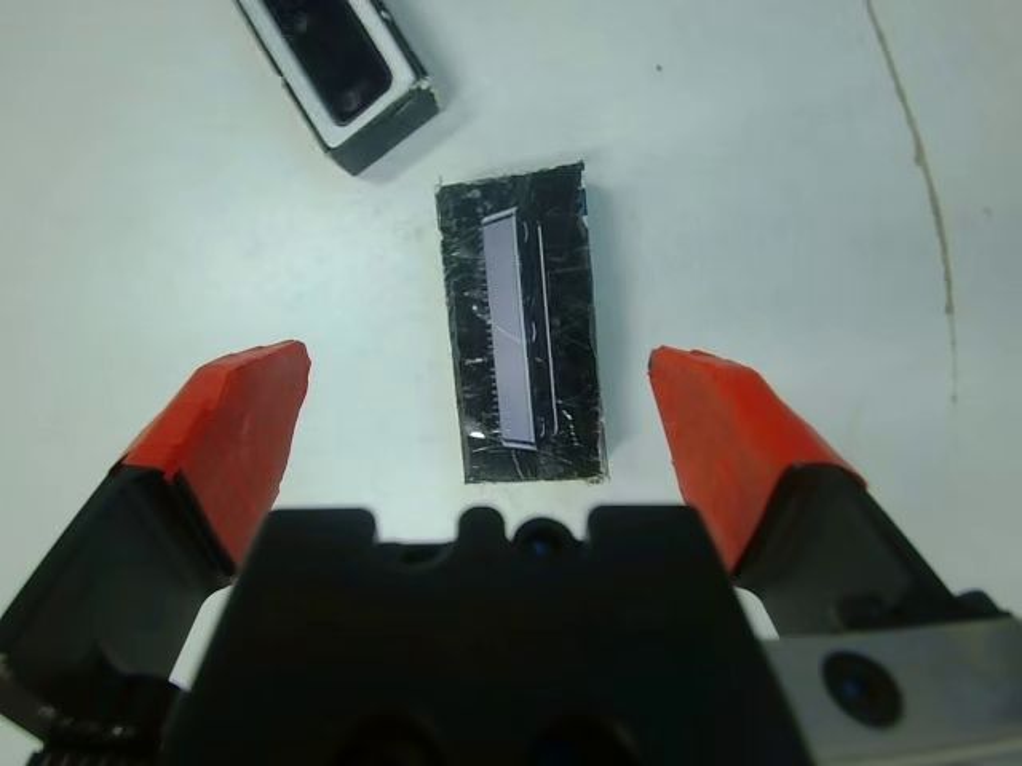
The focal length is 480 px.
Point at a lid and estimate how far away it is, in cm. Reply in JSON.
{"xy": [519, 342], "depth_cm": 17.2}
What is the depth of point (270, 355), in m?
0.104
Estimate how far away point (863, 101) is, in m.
0.161
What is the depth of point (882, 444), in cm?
17.2
